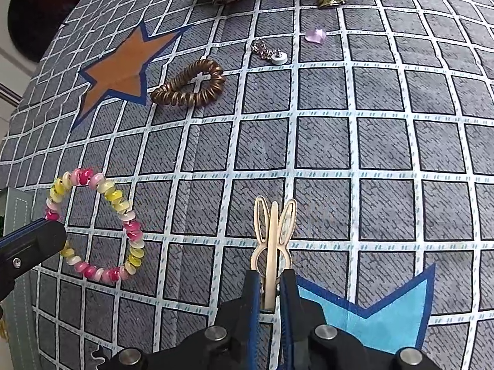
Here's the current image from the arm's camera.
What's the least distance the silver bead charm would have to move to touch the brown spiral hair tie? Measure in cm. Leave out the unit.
3.2
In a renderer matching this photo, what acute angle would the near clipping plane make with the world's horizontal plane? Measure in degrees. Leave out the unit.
26
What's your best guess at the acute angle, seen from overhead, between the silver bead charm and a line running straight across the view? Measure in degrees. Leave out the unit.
50
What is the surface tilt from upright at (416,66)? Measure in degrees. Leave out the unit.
90
